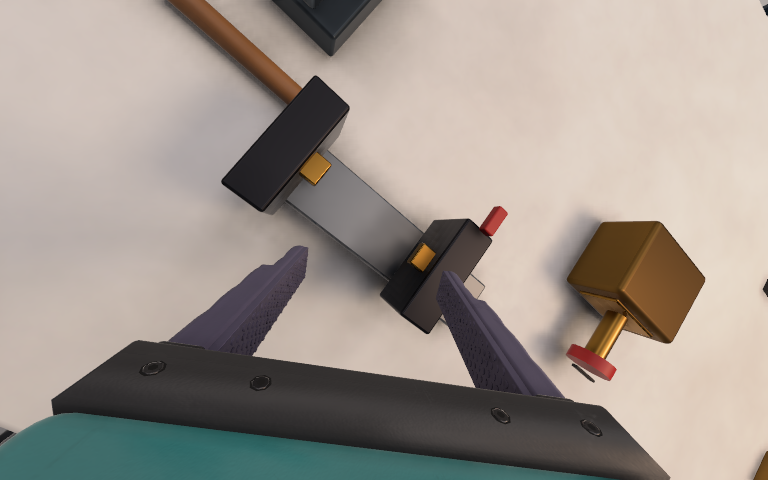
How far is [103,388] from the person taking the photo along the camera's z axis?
56mm

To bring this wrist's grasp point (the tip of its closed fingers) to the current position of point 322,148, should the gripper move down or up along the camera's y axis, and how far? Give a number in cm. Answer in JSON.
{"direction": "up", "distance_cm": 10.6}

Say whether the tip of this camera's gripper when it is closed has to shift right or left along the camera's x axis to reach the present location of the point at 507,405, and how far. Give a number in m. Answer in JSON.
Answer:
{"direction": "right", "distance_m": 0.040}

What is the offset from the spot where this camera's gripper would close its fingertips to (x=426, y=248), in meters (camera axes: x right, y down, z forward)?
(0.047, -0.017, 0.052)

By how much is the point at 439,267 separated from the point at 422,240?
0.065m

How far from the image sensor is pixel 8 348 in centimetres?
24.8

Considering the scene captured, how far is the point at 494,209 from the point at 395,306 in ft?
0.420

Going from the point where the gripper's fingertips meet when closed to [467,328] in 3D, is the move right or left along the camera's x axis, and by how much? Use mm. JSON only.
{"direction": "right", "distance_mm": 51}

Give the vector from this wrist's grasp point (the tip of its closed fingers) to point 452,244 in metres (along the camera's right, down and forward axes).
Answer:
(0.070, -0.021, 0.045)

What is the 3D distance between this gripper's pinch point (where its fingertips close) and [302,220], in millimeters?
145

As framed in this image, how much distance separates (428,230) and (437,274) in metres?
0.078

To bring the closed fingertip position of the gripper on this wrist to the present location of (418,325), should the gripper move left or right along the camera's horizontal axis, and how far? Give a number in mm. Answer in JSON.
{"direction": "right", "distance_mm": 38}

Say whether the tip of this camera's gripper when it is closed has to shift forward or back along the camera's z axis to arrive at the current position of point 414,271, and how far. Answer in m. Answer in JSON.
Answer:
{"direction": "forward", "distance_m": 0.067}

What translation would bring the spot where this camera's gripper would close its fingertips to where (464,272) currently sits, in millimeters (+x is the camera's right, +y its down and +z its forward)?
(82, 5, 50)

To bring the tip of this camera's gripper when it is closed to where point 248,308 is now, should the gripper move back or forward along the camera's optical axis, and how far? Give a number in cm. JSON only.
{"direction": "back", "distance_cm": 9.5}

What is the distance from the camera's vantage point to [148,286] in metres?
0.275

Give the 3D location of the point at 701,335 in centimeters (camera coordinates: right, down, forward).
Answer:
(61.5, 18.5, 53.3)

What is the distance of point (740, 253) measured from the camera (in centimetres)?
55.5

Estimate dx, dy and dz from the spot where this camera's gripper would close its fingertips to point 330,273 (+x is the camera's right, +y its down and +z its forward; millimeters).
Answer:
(-56, 14, 119)

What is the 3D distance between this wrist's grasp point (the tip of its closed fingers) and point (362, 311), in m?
0.148
